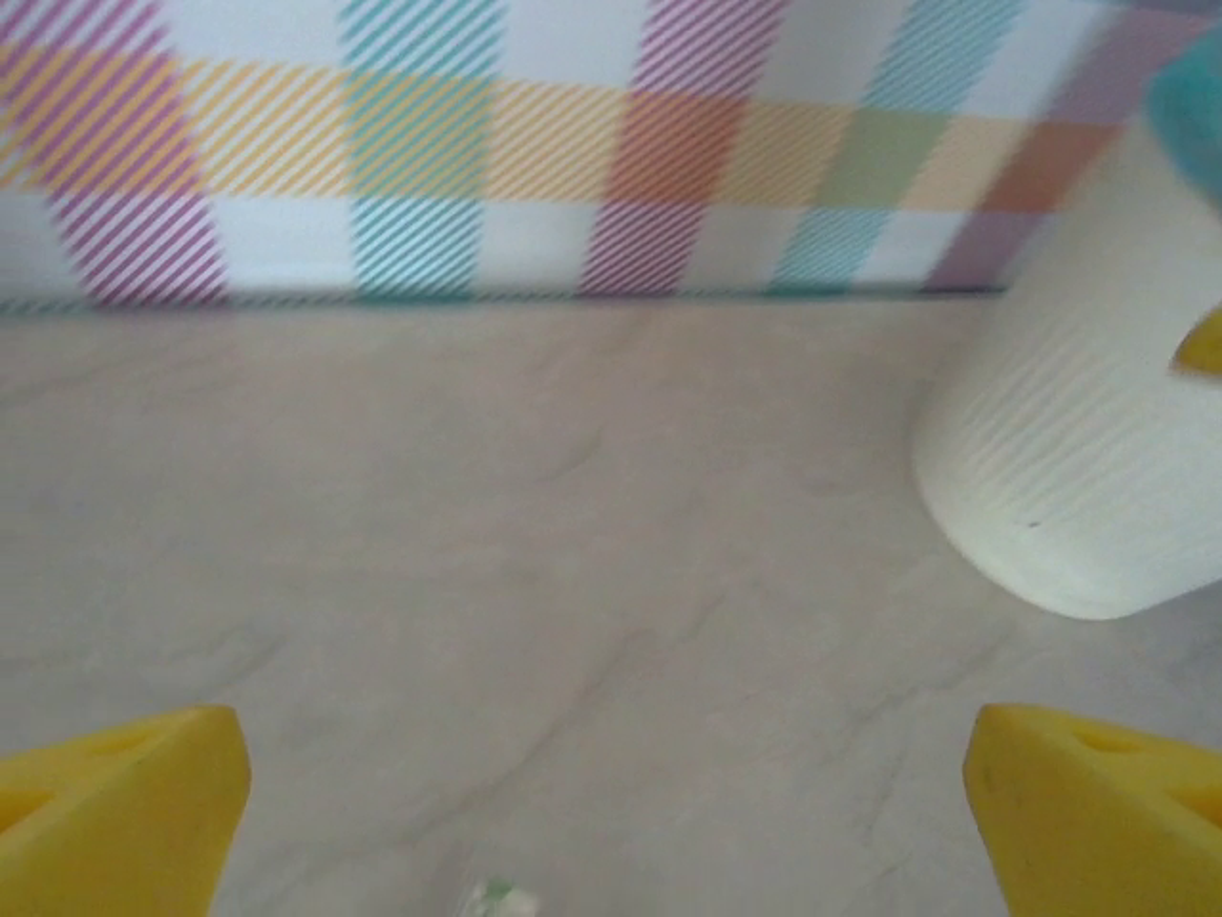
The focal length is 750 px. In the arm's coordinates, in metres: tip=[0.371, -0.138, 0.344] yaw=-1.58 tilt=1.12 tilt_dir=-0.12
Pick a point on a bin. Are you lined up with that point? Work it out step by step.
Bin: pixel (1072, 421)
Where the gripper would land if lowered straight down: below the image
Gap right in the image ~ 0.320 m
Gap up in the image ~ 0.250 m
Image right, in the arm's axes = (cos(yaw), sin(yaw)) = (cos(-1.58), sin(-1.58)) = (-0.009, -1.000)
Image up, in the arm's axes = (-sin(yaw), cos(yaw)) = (1.000, -0.009)
Move = gap right * image right + gap up * image up = 0.320 * (-0.009, -1.000) + 0.250 * (1.000, -0.009) = (0.247, -0.322) m
Goal = tip + move = (0.371, -0.138) + (0.247, -0.322) = (0.618, -0.460) m
Length of the move = sqrt(0.247**2 + (-0.322)**2) = 0.406 m
Lined up (within 0.02 m)? 0.406 >= 0.02, so no
